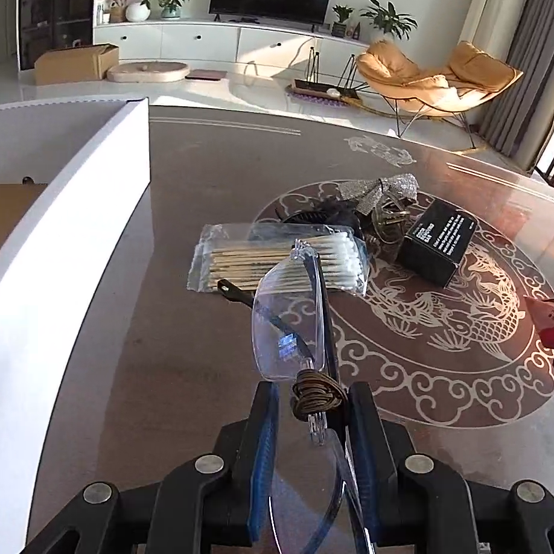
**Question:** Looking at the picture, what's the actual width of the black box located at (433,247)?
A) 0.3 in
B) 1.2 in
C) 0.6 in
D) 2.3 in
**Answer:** D) 2.3 in

